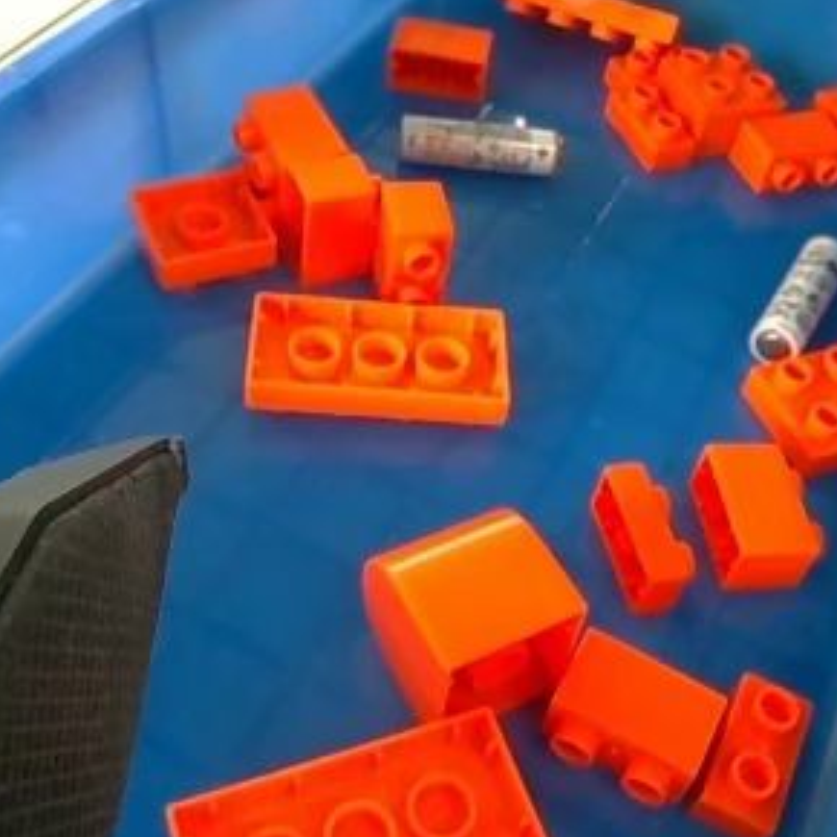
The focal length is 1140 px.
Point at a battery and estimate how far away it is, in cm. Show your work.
Pixel: (509, 148)
Opposite edges: (401, 141), (562, 151)
Apparent size = √((562 - 401)² + (151 - 141)²) = 161 px
Real size ≈ 4.5 cm
Distance from the camera = focal length × real size / apparent size = 1140 × 4.5 / 161 = 31.9 cm
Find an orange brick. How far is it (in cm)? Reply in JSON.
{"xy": [477, 610], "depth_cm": 20.2}
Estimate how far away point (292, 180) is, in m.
0.270
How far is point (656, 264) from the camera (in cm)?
31.0
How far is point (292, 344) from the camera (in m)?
0.259
